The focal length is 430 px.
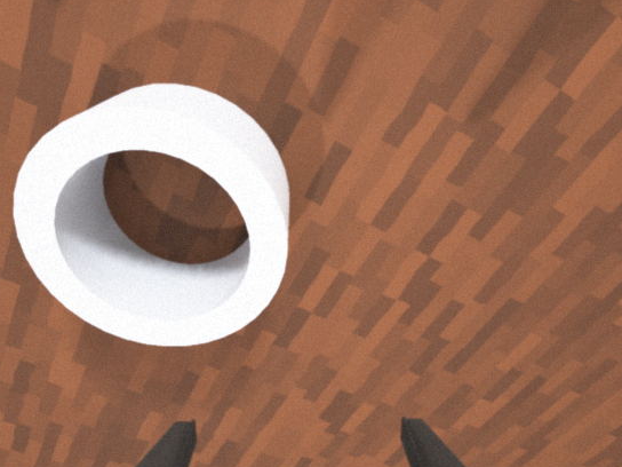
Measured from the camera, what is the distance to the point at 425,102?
195mm

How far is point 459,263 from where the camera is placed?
23.3 centimetres

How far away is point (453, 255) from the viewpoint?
23.1cm

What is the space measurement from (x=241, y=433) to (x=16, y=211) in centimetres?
20.6

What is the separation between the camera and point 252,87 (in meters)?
0.190

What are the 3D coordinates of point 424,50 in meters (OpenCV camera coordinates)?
(0.047, -0.075, 0.185)

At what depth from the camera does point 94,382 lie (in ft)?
0.876

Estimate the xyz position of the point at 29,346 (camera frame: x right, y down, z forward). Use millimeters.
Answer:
(-169, 68, 252)

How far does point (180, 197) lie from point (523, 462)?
306 millimetres

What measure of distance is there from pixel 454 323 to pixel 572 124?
0.118 meters

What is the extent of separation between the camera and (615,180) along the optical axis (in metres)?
0.214

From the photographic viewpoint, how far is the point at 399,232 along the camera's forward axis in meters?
0.224

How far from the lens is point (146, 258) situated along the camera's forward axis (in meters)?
0.221

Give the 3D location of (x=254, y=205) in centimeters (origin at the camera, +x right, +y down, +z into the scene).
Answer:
(-2.1, -1.0, 16.3)

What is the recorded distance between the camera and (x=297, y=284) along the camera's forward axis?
9.31 inches
